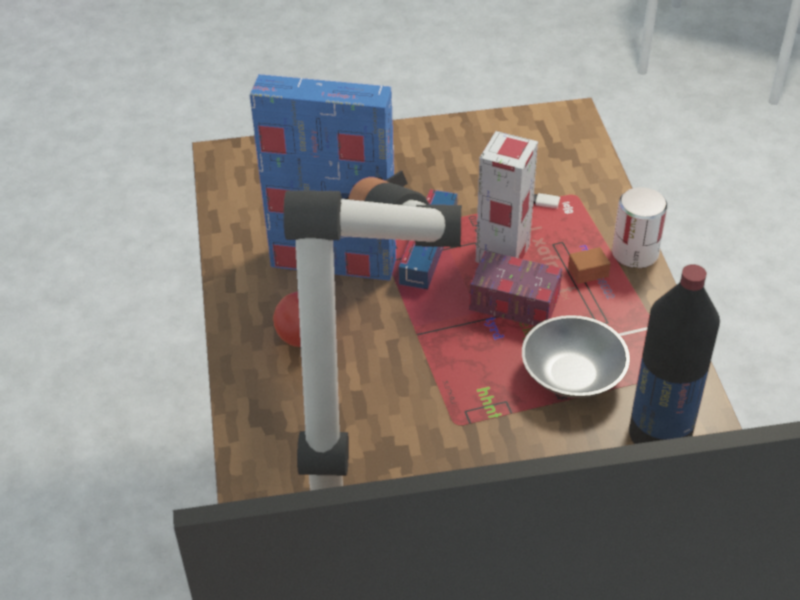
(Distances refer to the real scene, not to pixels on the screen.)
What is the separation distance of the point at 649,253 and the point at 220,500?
2.513 ft

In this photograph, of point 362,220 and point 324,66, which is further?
point 324,66

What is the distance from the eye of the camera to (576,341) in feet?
6.01

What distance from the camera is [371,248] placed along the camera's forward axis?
1903 mm

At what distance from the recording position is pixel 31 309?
2964 millimetres

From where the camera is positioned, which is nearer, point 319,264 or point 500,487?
point 500,487

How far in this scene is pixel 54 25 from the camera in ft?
12.54

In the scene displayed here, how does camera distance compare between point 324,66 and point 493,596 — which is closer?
point 493,596

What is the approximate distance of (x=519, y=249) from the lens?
1.94 meters

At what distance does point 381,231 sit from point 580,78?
2281mm

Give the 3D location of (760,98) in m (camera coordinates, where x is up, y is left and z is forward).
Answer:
(0.569, -1.018, 3.502)

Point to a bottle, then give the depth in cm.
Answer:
(675, 360), 155.8 cm

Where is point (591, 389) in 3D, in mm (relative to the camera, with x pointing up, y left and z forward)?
(-128, -274, 1777)

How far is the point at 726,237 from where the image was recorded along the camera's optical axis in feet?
10.18

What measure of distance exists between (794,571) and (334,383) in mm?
563

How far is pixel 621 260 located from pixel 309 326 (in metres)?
0.72

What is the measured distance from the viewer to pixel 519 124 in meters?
2.22

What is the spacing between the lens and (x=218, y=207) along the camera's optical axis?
2077mm
